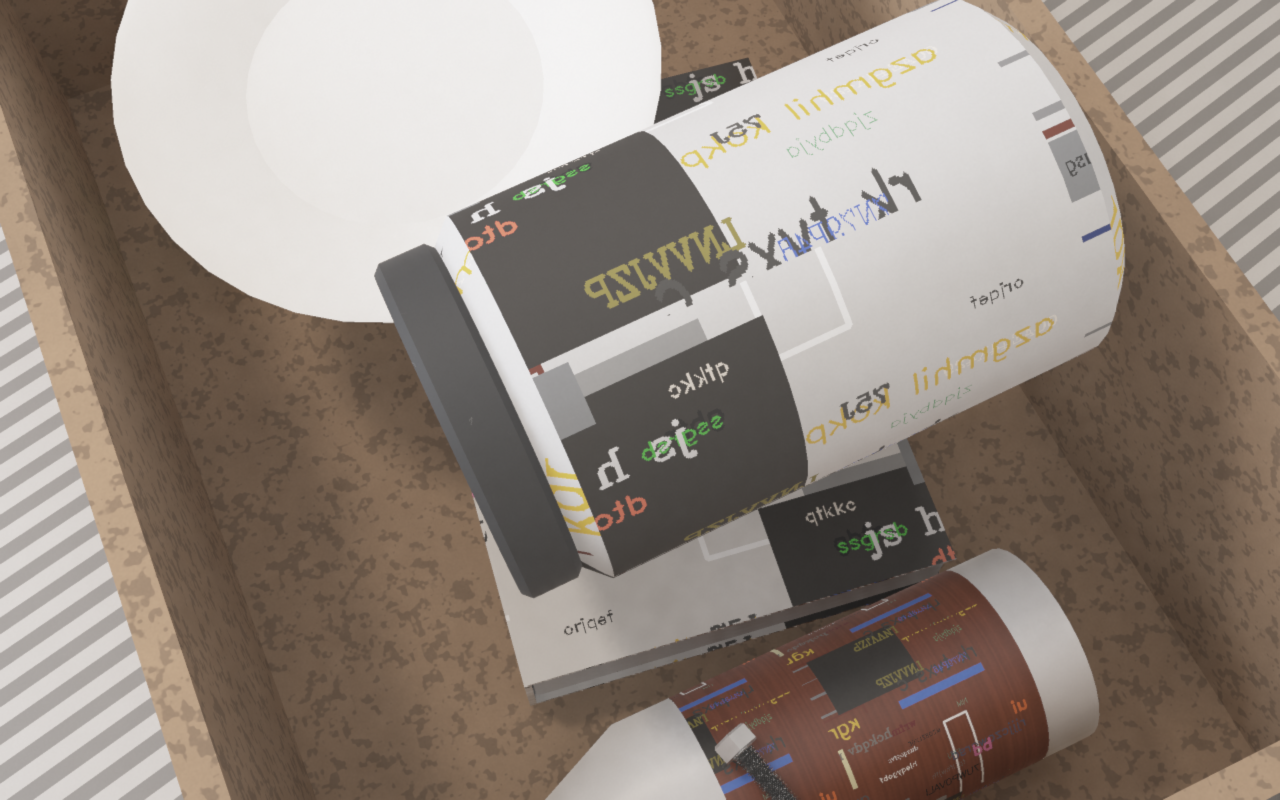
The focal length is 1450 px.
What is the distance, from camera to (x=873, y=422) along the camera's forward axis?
0.309 m

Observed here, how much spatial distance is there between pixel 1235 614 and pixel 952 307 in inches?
5.86

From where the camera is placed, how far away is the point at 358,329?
46.5 cm

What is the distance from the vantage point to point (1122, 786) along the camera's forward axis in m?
0.402

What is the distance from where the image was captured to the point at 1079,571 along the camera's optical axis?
1.405ft

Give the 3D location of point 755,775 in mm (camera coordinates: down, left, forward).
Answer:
(89, -27, 344)

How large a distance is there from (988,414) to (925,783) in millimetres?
134

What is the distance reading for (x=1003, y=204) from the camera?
0.295m

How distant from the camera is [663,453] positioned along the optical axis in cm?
29.1

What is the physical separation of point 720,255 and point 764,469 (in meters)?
0.047

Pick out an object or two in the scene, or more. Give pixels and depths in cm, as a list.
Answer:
- jar (761, 290): 28.9 cm

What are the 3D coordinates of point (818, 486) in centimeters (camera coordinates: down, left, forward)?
(2.5, -5.1, 41.7)

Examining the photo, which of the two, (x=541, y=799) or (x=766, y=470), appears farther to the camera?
(x=541, y=799)

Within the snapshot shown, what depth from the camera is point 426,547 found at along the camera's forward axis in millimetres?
433

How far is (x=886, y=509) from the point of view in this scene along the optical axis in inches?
16.28

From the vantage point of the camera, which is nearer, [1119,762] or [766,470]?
[766,470]

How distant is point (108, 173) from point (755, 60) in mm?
226

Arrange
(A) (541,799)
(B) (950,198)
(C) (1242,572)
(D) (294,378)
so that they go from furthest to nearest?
(D) (294,378) → (A) (541,799) → (C) (1242,572) → (B) (950,198)
